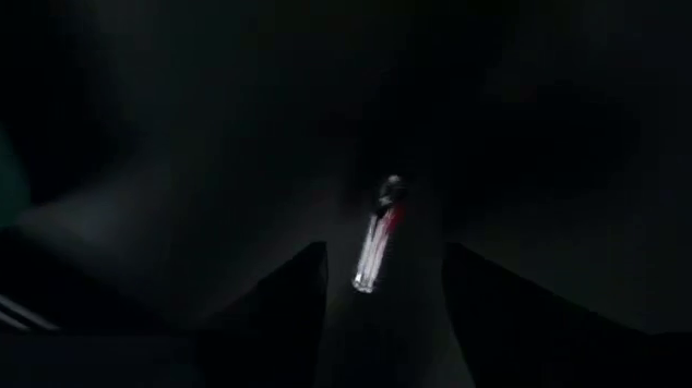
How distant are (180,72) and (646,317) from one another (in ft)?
0.57

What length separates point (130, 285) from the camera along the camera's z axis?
0.542ft

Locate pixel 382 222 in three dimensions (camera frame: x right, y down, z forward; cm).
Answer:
(1.3, 1.0, 12.1)

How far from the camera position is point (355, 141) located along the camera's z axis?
0.369 feet

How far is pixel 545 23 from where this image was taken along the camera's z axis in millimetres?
89

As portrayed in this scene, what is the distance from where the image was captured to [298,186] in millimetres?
124

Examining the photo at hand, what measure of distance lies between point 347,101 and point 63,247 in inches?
6.08

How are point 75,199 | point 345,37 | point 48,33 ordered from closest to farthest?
point 345,37, point 48,33, point 75,199

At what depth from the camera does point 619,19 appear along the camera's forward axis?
0.279 ft

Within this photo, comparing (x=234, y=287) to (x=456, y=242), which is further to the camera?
(x=234, y=287)

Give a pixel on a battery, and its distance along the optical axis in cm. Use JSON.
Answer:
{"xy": [378, 244], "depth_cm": 12.3}

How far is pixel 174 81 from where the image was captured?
0.12m

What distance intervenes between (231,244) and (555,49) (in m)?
0.13

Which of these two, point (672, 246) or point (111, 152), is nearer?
point (672, 246)

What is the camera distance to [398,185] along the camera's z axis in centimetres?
11.5

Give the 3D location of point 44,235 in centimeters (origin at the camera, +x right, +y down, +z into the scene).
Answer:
(-14.1, 2.0, 16.4)

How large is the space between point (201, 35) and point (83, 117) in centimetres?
6.1

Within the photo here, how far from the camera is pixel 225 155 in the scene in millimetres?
125
